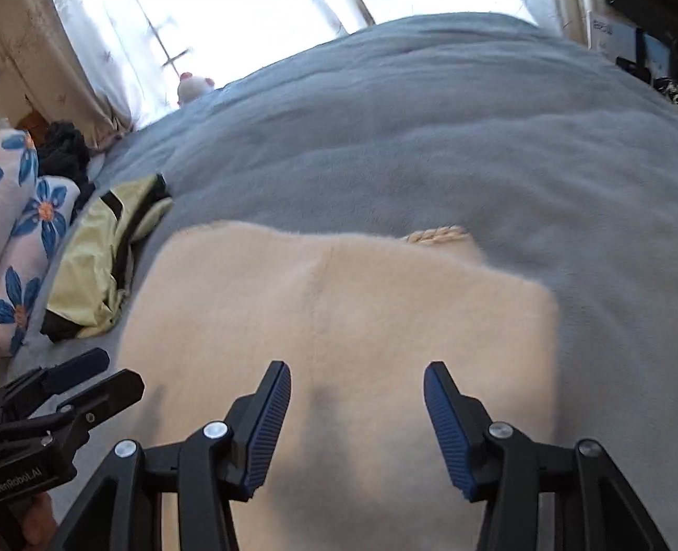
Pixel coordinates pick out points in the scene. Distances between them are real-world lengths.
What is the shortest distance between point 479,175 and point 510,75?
27.3cm

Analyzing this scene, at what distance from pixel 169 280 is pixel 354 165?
0.235 meters

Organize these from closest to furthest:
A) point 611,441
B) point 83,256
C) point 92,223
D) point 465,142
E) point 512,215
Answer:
1. point 611,441
2. point 512,215
3. point 465,142
4. point 83,256
5. point 92,223

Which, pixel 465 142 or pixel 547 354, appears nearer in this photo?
pixel 547 354

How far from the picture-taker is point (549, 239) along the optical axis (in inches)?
8.48

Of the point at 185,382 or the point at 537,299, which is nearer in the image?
the point at 537,299

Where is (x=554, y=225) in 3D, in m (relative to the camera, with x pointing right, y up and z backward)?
(0.178, 0.043, -0.221)

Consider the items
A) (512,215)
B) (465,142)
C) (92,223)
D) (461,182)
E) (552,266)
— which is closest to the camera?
(552,266)

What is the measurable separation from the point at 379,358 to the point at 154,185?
49.4cm

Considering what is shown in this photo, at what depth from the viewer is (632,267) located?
171mm

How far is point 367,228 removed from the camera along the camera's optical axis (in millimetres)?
286

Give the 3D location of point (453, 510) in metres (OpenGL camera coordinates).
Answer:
(0.046, -0.097, -0.100)

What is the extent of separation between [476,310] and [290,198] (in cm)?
25.7

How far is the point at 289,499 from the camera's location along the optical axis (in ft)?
0.393

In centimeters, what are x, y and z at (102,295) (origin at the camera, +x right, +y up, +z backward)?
(-32.6, -2.5, -35.0)

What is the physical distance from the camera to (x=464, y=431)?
2.78 inches

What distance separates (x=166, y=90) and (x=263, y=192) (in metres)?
1.137

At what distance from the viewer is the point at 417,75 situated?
45.2cm

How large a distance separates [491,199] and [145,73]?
4.537 feet

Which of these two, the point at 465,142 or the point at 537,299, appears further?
the point at 465,142

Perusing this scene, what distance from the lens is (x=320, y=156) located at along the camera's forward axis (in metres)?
0.390

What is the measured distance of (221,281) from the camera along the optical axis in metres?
0.215

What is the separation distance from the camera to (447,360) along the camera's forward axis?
0.476ft
